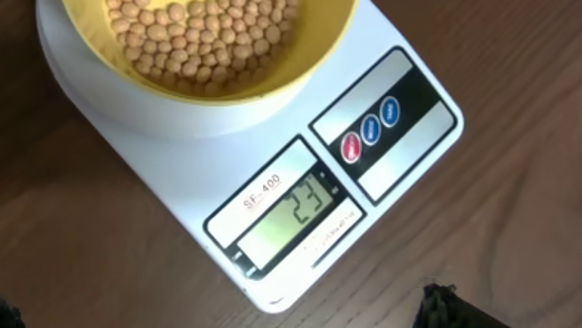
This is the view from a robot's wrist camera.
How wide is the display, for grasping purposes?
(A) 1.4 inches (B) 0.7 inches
B
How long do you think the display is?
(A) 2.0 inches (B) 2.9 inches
A
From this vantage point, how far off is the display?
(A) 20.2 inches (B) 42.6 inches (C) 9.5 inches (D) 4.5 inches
C
